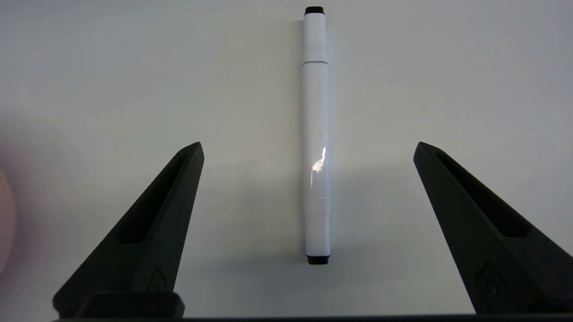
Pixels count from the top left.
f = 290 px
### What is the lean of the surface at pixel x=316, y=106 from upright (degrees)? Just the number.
88

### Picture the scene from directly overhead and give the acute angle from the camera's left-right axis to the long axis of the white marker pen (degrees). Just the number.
90

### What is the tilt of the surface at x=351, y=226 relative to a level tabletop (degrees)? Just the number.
0

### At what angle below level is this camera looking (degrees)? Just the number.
82

